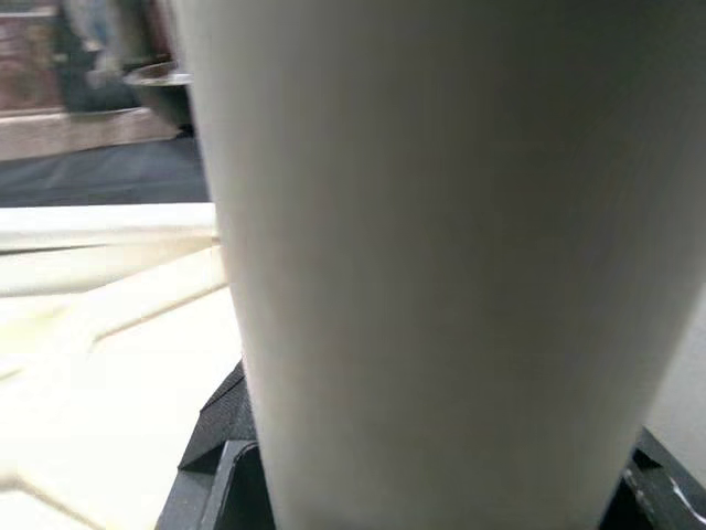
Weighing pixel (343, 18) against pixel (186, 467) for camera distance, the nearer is pixel (343, 18).
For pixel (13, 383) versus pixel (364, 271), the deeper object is pixel (13, 383).
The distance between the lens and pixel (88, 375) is 23.8 centimetres.
